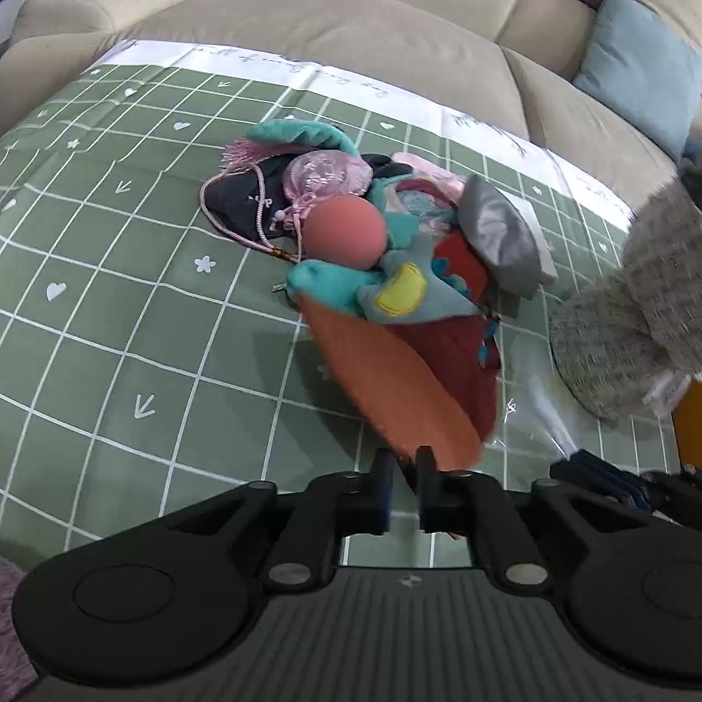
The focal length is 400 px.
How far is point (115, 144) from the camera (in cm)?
23.0
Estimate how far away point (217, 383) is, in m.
0.195
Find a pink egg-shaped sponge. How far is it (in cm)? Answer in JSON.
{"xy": [343, 230], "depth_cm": 22.3}
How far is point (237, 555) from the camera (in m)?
0.066
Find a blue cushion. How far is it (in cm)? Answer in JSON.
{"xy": [640, 69], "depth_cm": 75.0}
